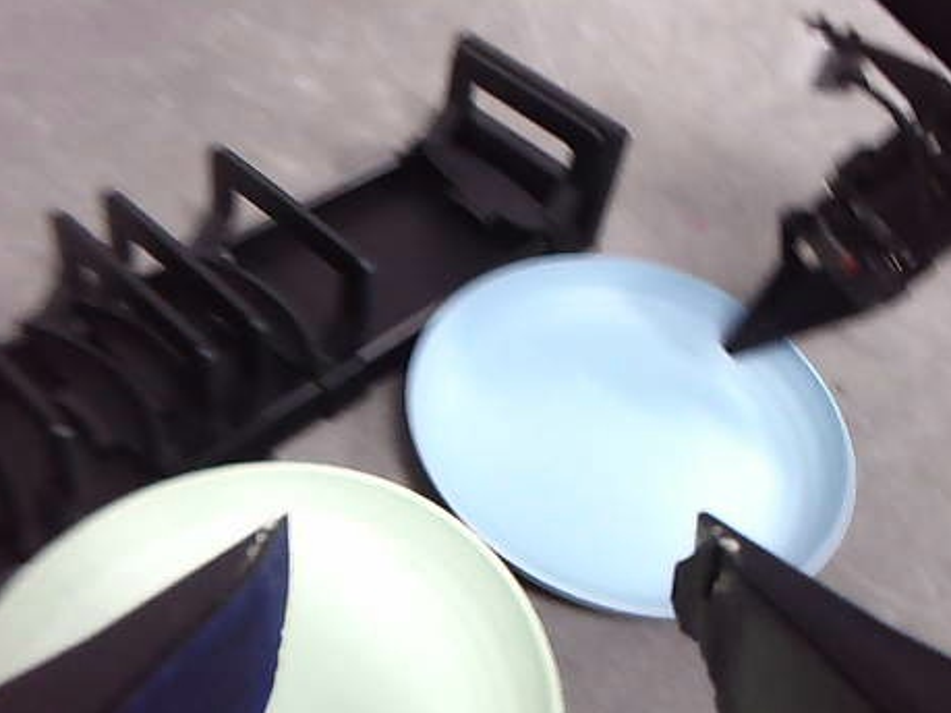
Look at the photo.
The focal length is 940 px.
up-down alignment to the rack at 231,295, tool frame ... 0.037 m down
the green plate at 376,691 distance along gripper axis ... 0.166 m
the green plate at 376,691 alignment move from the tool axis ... 0.043 m to the left, 0.164 m down
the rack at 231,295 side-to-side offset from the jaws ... 0.105 m to the left
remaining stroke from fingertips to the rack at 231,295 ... 0.249 m
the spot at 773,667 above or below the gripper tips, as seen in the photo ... below
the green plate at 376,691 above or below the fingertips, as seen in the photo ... below
